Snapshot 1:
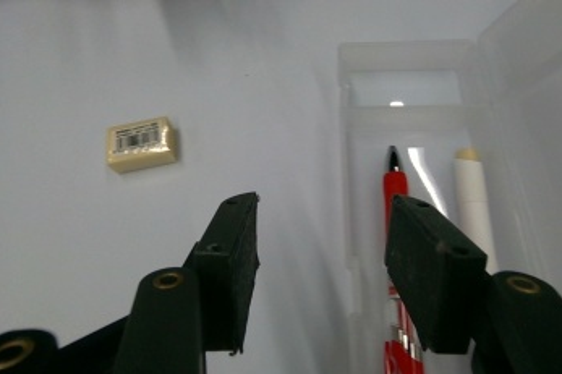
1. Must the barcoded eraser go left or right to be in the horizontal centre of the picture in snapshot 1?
right
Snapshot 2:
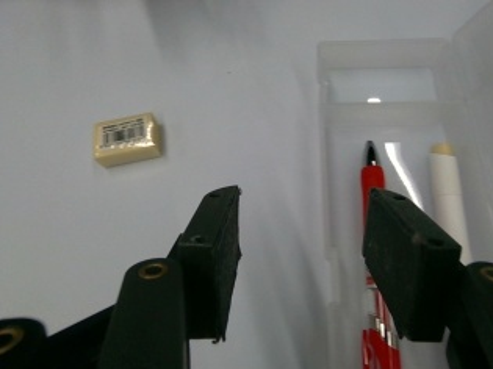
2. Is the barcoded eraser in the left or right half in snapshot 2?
left
